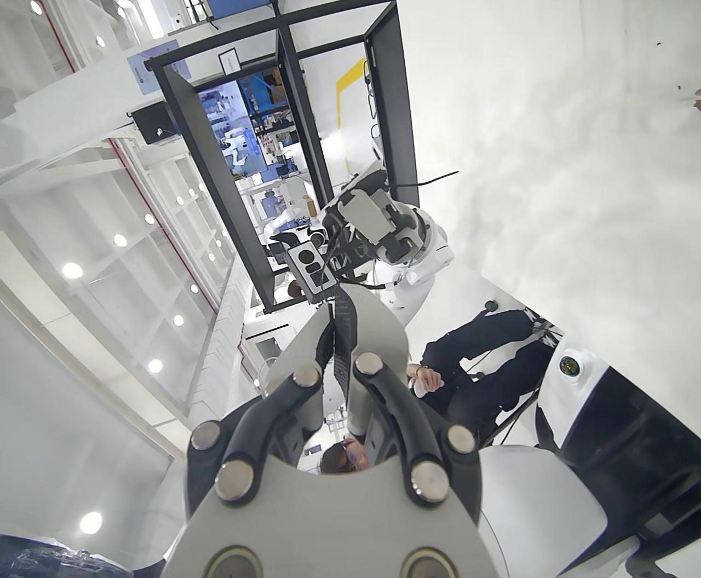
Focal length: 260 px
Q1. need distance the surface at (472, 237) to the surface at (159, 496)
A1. Approximately 406 cm.

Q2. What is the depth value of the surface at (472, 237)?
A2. Approximately 43 cm.

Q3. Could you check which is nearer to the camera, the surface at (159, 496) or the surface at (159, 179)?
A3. The surface at (159, 496).

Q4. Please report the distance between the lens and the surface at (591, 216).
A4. Approximately 23 cm.

